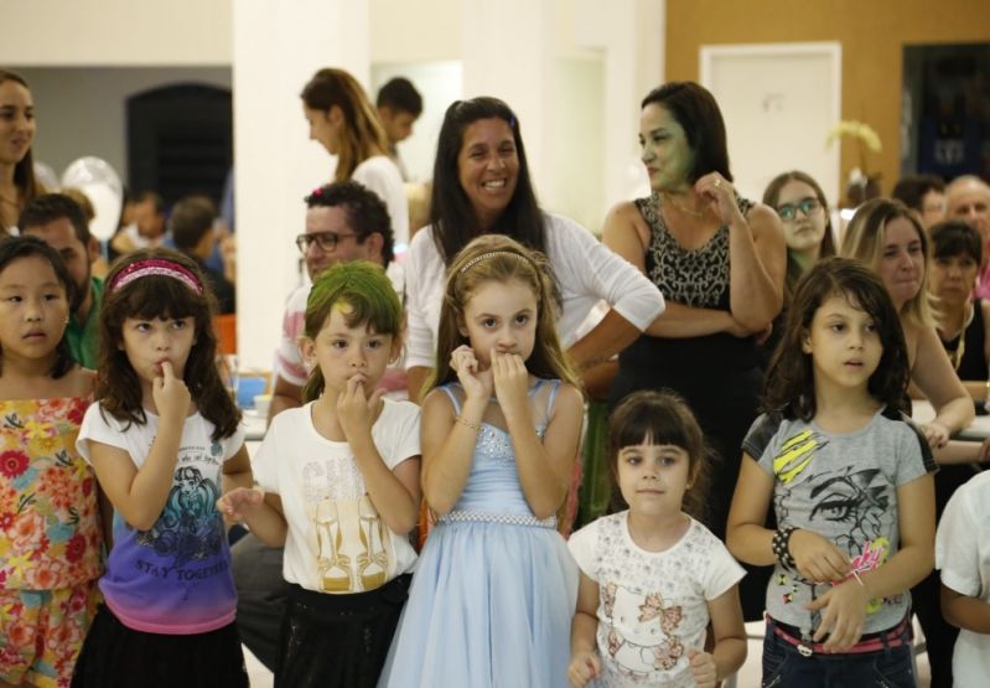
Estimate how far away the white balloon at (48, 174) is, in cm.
762.7
